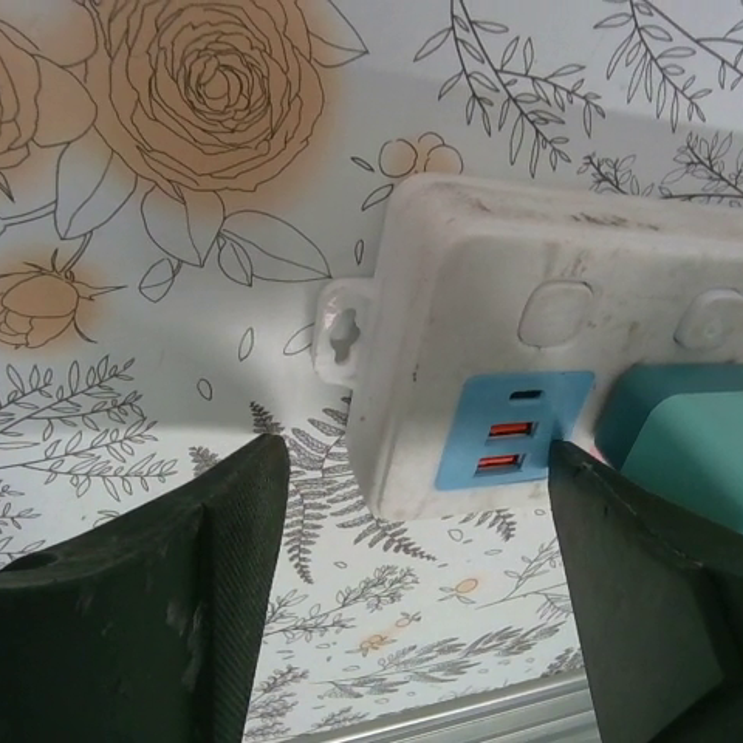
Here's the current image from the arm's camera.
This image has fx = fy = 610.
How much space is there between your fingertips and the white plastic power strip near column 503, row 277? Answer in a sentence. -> The Euclidean distance from the gripper fingertips to the white plastic power strip near column 503, row 277 is 5.3 cm.
